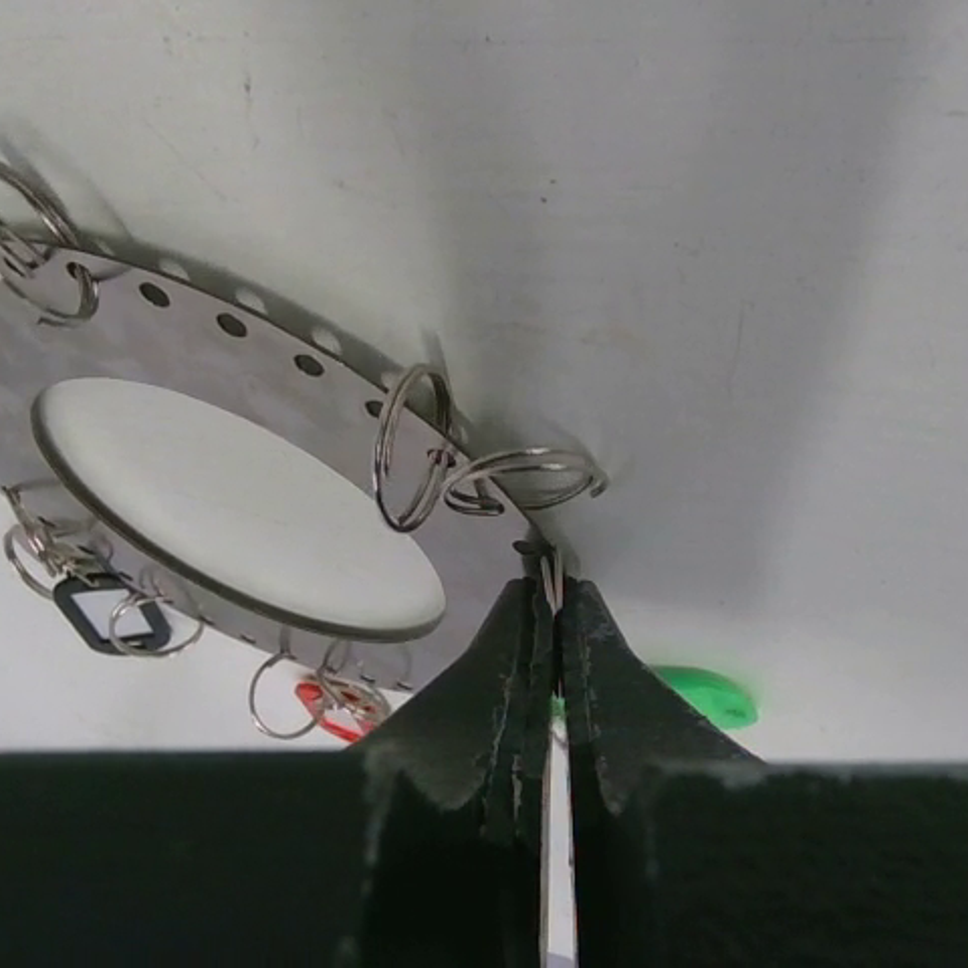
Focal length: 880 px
Measured left/right from the fingertips, the black tag near (85,595) sits 12.2 centimeters to the left.
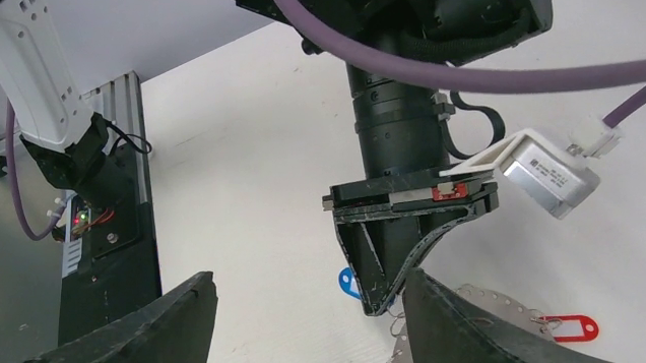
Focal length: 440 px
Measured left/right from the fingertips, the red tag near (577,328) sits 22.0 centimeters to the right.
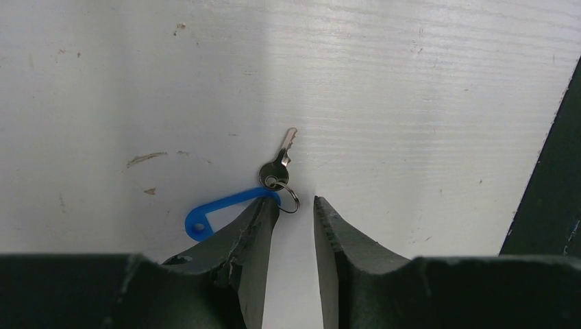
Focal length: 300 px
Measured left/right from the fingertips, the small silver key near (273,174) sits 0.9 centimeters to the left.
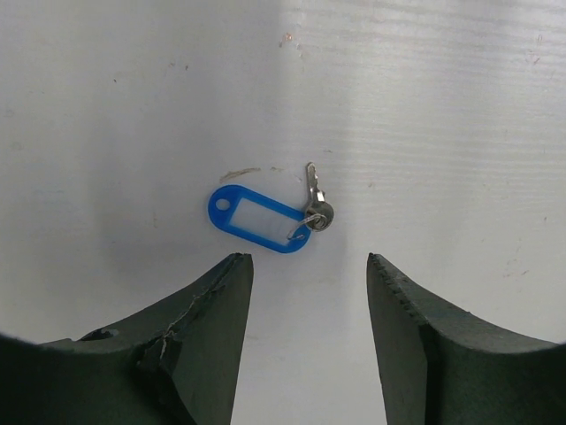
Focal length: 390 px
Measured left/right from the fingertips, the blue tag near (242,210) sits 3.0 centimeters to the left.
